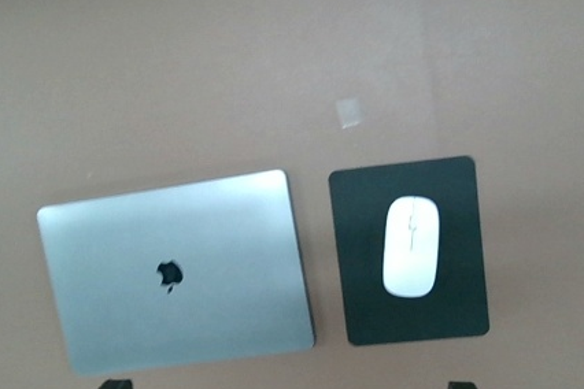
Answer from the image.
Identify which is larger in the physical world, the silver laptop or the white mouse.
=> The silver laptop
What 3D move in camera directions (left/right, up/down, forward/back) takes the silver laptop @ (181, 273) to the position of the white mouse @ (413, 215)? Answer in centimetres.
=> Right 26.2 centimetres, up 6.8 centimetres, back 3.7 centimetres
